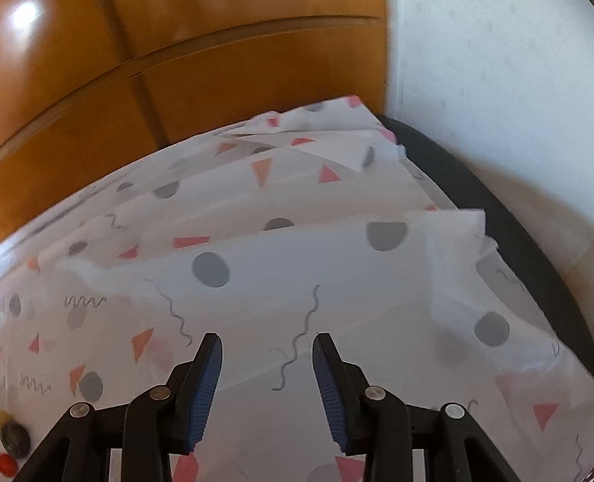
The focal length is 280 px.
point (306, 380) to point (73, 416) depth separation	12.4 cm
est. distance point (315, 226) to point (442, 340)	13.0 cm
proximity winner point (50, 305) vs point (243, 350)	point (243, 350)
